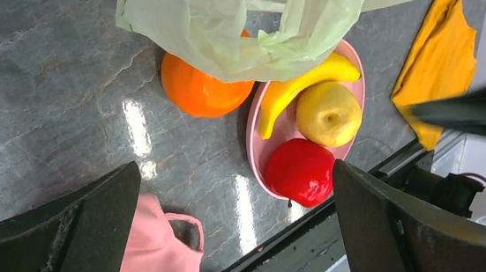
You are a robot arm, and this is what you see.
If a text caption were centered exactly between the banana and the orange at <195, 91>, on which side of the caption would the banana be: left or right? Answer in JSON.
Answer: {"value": "right"}
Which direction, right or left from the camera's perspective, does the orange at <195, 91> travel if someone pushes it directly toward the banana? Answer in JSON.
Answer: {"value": "right"}
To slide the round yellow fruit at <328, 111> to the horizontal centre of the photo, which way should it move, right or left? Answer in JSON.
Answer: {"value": "left"}
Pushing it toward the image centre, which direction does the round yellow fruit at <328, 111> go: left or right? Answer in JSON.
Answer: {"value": "left"}
